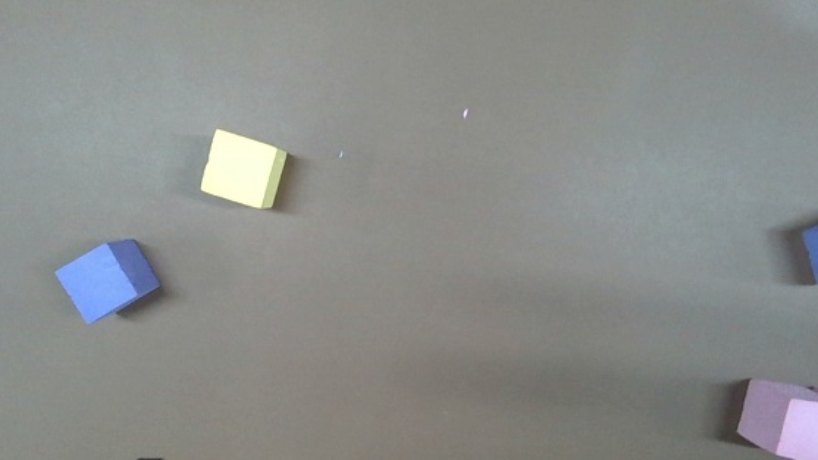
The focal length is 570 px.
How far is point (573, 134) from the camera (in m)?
0.585
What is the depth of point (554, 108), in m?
0.582
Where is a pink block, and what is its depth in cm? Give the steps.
Position in the image: (787, 419)
Edge pixels: (783, 456), (800, 386)
Span in pixels = sqrt((800 - 783)^2 + (456 - 386)^2) = 72 px
Real span ≈ 7.6 cm
Depth = focal length * real span / span in pixels = 570 * 7.6 / 72 = 60.2 cm
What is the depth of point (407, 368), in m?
0.615
